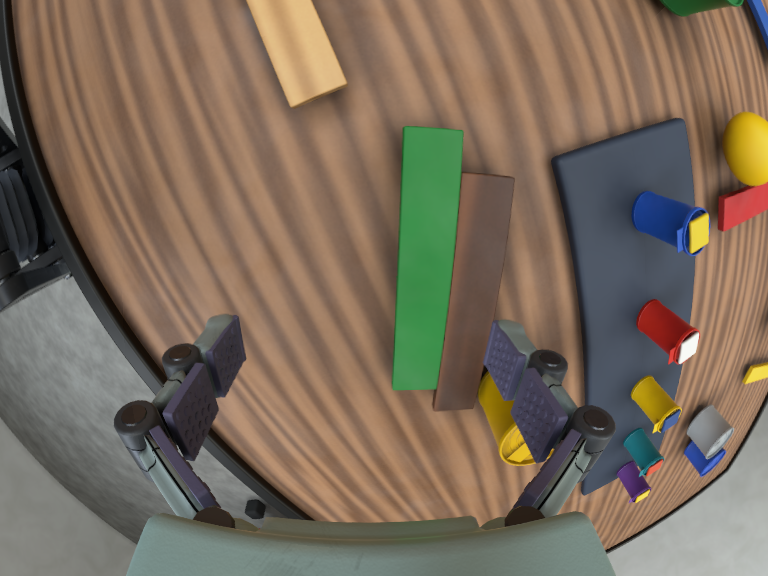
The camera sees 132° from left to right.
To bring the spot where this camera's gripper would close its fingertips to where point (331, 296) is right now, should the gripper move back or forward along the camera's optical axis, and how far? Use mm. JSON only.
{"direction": "forward", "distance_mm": 66}

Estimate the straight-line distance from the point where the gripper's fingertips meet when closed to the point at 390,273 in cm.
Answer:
7.0

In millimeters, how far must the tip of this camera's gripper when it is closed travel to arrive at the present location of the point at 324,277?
73

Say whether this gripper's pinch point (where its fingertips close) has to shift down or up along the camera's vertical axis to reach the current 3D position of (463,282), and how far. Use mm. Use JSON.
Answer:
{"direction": "up", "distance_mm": 25}

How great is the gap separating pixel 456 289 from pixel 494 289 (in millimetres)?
23

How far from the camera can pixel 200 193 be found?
0.566 feet

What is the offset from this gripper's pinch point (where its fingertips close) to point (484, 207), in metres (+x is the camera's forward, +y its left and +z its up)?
(0.027, -0.060, 0.064)

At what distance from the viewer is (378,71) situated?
0.15 m

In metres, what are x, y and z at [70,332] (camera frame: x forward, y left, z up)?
(1.146, 1.588, -0.225)

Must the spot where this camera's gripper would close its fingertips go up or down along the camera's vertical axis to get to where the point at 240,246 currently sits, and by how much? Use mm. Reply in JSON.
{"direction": "up", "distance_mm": 47}

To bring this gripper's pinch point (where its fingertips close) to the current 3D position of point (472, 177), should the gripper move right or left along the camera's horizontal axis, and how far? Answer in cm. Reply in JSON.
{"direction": "right", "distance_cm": 5.3}

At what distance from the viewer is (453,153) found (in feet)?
0.50

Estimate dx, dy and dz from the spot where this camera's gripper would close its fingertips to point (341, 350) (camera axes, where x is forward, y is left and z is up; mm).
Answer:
(83, 21, -20)

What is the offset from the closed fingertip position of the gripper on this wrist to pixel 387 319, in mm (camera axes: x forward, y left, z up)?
(75, -10, 2)

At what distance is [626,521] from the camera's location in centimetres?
45.8

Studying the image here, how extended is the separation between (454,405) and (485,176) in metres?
0.15

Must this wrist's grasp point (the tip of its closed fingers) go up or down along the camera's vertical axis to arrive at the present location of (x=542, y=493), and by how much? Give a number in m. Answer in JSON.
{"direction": "down", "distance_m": 0.026}

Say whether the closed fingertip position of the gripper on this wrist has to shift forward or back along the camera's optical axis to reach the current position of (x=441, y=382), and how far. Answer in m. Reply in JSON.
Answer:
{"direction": "forward", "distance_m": 0.073}

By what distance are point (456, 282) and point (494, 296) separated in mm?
26

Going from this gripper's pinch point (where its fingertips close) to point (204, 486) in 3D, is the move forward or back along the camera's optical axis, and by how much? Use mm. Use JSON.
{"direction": "back", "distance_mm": 81}
